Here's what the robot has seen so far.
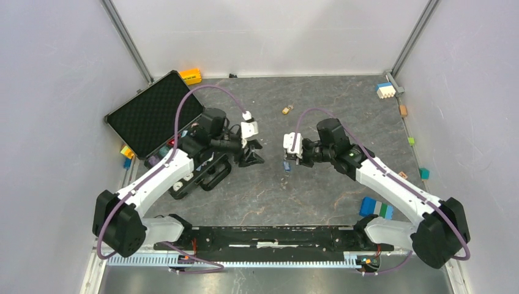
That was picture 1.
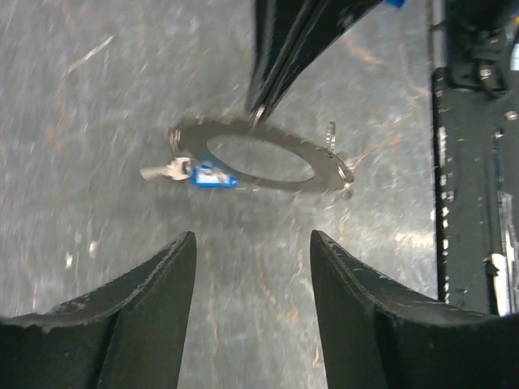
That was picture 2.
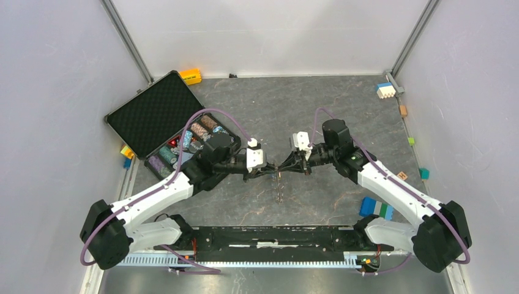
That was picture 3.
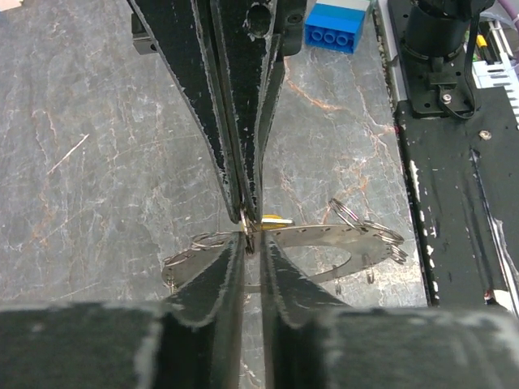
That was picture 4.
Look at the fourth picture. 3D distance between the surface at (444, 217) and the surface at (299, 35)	251 millimetres
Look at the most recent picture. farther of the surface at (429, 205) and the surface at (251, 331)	the surface at (429, 205)
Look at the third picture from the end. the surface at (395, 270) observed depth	335 millimetres
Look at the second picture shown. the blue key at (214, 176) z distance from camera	346 millimetres
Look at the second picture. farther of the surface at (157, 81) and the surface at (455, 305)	the surface at (157, 81)
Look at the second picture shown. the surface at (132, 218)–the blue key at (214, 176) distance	89 millimetres
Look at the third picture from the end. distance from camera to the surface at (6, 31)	398 millimetres
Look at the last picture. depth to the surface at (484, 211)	330 millimetres
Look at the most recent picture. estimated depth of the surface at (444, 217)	332 millimetres
